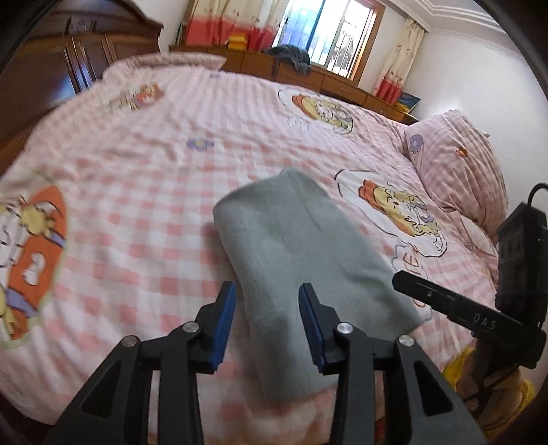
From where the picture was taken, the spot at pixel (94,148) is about 10.3 in away.
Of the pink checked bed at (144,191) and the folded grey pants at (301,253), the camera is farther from the pink checked bed.
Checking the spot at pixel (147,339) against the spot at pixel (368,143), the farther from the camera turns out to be the spot at pixel (368,143).
